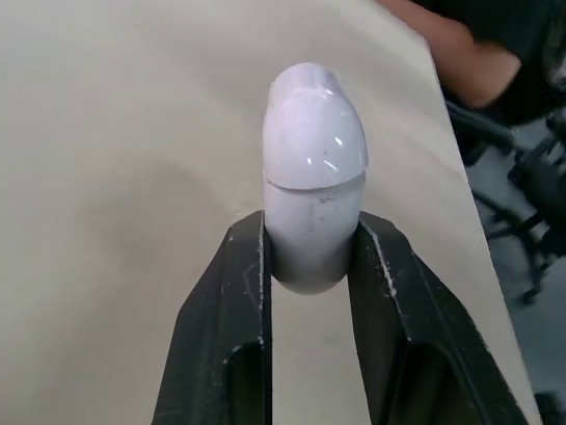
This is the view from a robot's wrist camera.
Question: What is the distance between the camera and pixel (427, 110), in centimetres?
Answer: 35.3

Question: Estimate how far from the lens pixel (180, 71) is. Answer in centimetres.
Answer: 18.4

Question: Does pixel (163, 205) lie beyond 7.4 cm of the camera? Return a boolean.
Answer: True

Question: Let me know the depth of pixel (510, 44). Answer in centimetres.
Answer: 59.1

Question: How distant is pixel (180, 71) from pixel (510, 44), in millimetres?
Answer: 585

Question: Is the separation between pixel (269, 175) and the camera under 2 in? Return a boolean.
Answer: False

